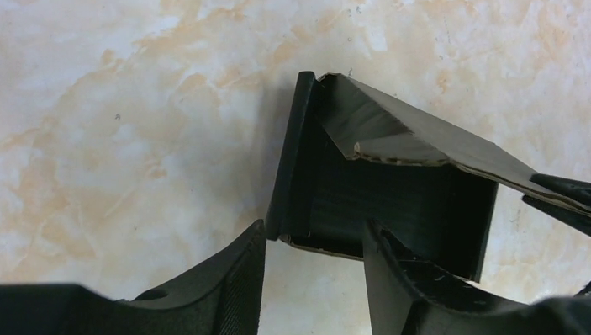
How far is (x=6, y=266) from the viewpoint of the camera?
5.74 inches

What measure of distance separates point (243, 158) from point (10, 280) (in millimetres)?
105

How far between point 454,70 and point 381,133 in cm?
15.5

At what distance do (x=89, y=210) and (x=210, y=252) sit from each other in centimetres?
5.5

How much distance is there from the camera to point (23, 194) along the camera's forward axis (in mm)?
149

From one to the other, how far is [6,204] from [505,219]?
29.1 centimetres

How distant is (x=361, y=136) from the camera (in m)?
0.12

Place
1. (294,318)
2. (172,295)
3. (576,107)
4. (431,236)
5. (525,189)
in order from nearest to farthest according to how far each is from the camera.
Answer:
(172,295)
(525,189)
(294,318)
(431,236)
(576,107)

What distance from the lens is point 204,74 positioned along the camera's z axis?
178 mm

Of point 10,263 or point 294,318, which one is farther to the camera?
point 294,318

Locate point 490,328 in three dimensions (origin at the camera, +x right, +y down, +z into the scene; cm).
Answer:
(2.3, 1.9, 4.1)

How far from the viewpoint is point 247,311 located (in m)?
0.09

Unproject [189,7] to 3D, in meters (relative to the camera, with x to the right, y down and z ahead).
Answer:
(-0.050, -0.075, 0.176)

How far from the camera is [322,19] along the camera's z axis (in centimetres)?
20.4

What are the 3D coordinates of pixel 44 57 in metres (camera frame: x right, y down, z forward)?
(-0.102, -0.044, 0.153)

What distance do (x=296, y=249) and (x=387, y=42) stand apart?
135 millimetres

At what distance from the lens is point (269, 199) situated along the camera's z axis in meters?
0.19

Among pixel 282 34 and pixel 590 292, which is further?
pixel 590 292

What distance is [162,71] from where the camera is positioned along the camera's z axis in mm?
171

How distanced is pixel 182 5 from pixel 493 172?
6.04 inches

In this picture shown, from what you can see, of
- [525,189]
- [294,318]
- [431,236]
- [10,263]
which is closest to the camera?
[525,189]

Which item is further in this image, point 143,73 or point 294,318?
point 294,318

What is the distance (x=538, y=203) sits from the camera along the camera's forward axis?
14.5 centimetres
